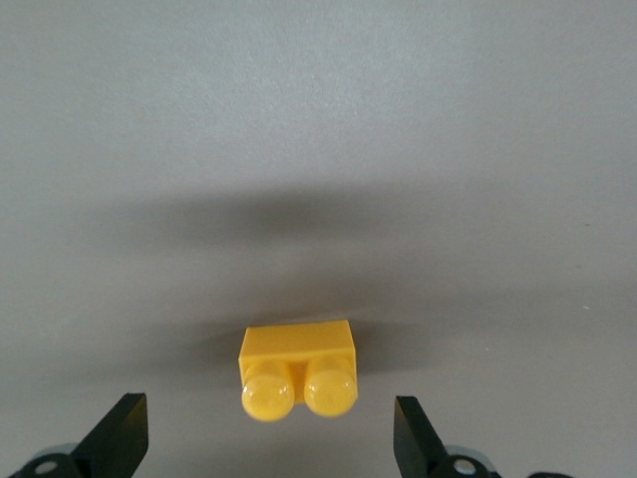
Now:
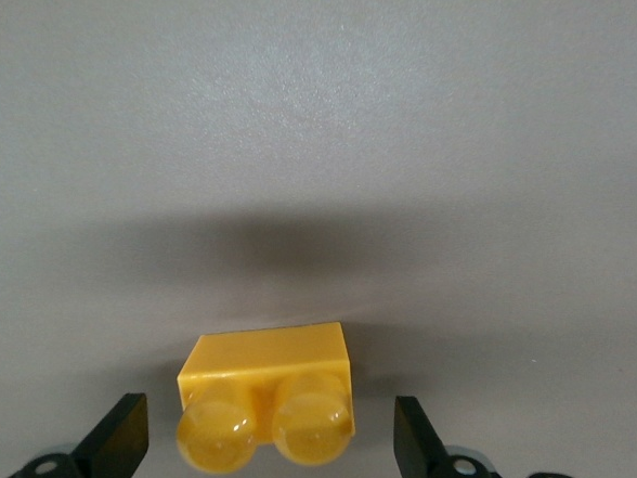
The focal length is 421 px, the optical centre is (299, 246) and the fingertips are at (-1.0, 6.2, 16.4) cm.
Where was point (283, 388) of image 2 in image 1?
[310, 366]
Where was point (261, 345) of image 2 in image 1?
[292, 336]
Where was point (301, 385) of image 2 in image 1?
[322, 364]
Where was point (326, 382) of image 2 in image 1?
[339, 362]
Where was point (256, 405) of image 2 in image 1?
[292, 376]
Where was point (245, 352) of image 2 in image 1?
[281, 341]
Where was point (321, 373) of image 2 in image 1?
[335, 356]
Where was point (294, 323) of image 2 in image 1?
[313, 320]
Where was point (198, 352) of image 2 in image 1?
[249, 340]
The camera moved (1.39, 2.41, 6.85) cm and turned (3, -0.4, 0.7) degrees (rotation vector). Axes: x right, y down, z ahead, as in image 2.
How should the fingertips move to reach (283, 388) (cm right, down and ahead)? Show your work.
Match in image 1: (310, 366)
Lens distortion: small
Corrected for the turn = (310, 366) rotated by (-3, 0.4, -0.7) degrees = (315, 390)
Shift in x = 315 - 283 = 32 px
Pixels from centre = 315 - 299 = 16 px
Depth = (focal length · move right - pixels from centre · move ahead) / shift = (421 · 1.39 - 16 · 6.85) / 32 = (585.19 - 109.6) / 32 = 475.59 / 32 = 14.9 cm
Right of the camera = (x - centre x) · depth / focal length = (283 - 299) · 14.9 / 421 = -0.6 cm
Down from the camera = (y - centre y) · depth / focal length = (388 - 246) · 14.9 / 421 = 5.0 cm
From the fingertips = (right, down, depth) - fingertips = (-0.6, 5.0, 14.9) - (-1.0, 6.2, 16.4) = (0.4, -1.2, -1.5) cm
Between the fingers? maybe
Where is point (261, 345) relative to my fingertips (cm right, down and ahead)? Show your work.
Match in image 1: (292, 336)
Lens distortion: small
Corrected for the turn = (292, 336) rotated by (-3, 0.4, -0.7) degrees = (296, 359)
Shift in x = 296 - 261 = 35 px
Pixels from centre = 296 - 299 = -3 px
Depth = (focal length · move right - pixels from centre · move ahead) / shift = (421 · 1.39 - (-3) · 6.85) / 35 = (585.19 - (-20.55)) / 35 = 605.74 / 35 = 17.3 cm
Right of the camera = (x - centre x) · depth / focal length = (261 - 299) · 17.3 / 421 = -1.6 cm
Down from the camera = (y - centre y) · depth / focal length = (345 - 246) · 17.3 / 421 = 4.1 cm
From the fingertips = (right, down, depth) - fingertips = (-1.6, 4.1, 17.3) - (-1.0, 6.2, 16.4) = (-0.6, -2.1, 0.9) cm
Between the fingers? no
